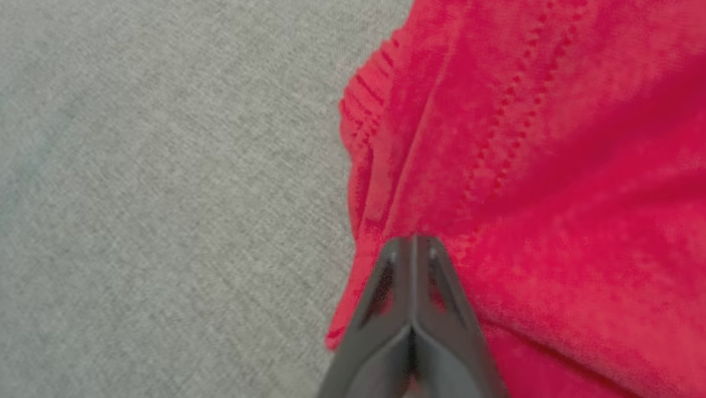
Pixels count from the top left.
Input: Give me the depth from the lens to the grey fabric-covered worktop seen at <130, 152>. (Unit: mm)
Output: 174
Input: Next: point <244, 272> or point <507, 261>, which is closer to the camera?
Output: point <507, 261>
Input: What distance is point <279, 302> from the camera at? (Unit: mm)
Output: 126
